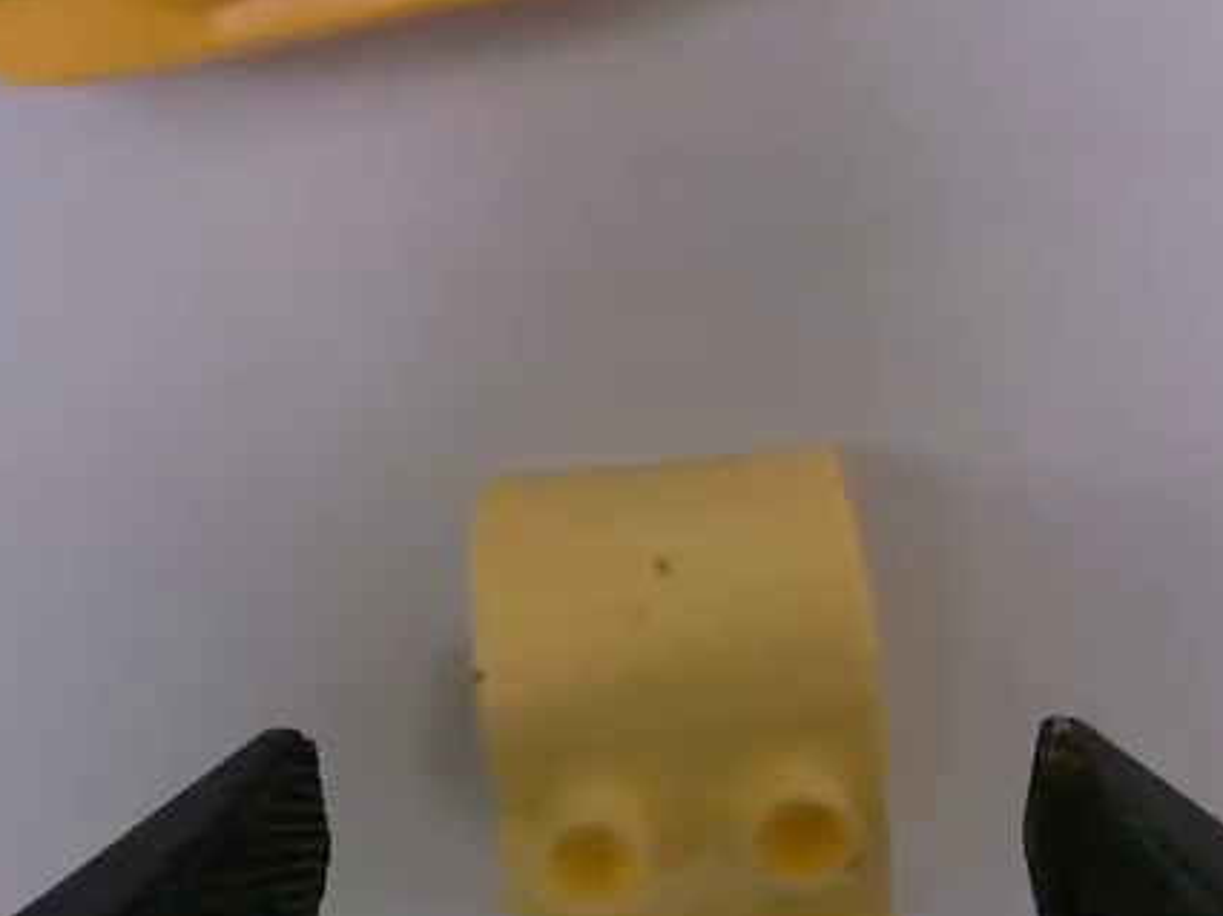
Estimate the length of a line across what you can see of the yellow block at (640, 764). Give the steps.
Real size ≈ 3.0 cm
Edges: (496, 777), (882, 743)
Size in pixels = √((882 - 496)² + (777 - 743)²) = 387 px
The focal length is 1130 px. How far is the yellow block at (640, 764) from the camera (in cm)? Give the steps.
Depth = focal length · real size / size in pixels = 1130 · 3.0 / 387 = 8.8 cm
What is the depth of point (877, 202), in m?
0.10
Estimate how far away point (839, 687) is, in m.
0.09
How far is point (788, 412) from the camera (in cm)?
10.0
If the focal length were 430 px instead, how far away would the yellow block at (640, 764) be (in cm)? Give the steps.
Depth = focal length · real size / size in pixels = 430 · 3.0 / 387 = 3.3 cm
